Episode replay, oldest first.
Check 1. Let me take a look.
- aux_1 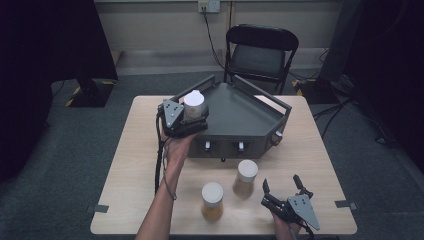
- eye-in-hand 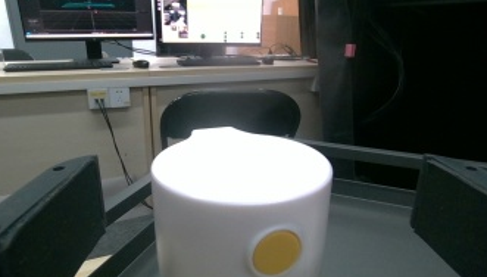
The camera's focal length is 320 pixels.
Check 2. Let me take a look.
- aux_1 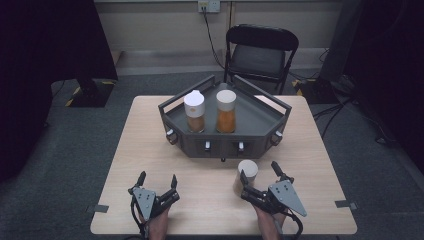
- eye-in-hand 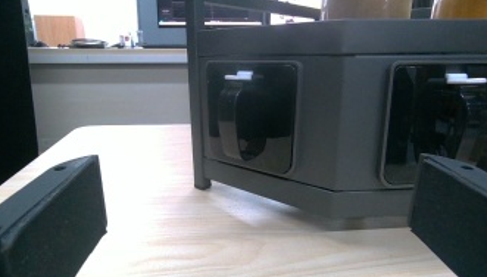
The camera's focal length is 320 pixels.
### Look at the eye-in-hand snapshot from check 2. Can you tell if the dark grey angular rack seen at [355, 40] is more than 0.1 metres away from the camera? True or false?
true

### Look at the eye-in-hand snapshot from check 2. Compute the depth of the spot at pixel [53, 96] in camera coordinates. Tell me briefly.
The depth of the spot at pixel [53, 96] is 1.48 metres.

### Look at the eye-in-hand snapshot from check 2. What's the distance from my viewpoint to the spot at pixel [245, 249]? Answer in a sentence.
The camera is separated from the spot at pixel [245, 249] by 0.22 metres.

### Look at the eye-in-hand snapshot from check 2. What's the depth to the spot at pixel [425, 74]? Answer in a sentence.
The spot at pixel [425, 74] lies at roughly 0.23 metres from the camera.

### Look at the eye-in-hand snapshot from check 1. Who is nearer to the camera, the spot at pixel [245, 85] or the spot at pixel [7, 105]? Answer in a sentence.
Comparing the spot at pixel [245, 85] and the spot at pixel [7, 105], the smaller distance from the camera belongs to the spot at pixel [7, 105].

